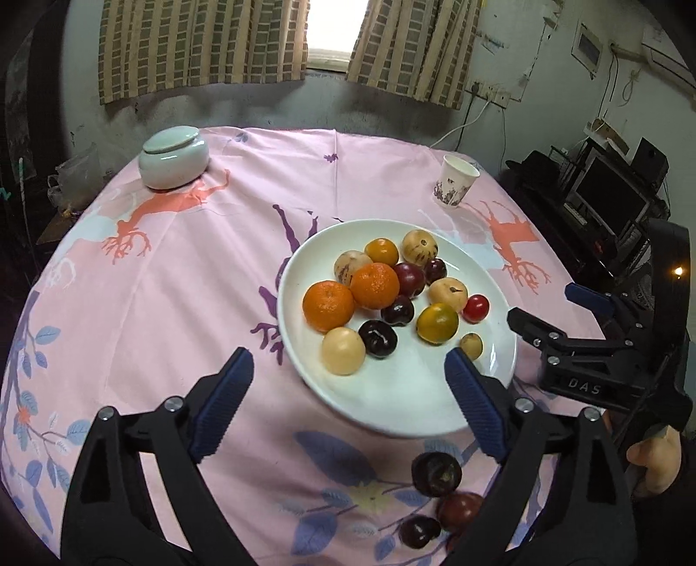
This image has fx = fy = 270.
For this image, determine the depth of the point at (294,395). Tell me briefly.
Maybe 207 mm.
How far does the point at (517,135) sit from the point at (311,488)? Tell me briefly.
~1537 mm
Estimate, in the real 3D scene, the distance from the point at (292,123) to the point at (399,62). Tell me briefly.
About 503 mm.
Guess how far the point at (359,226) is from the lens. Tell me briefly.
Around 325 mm.
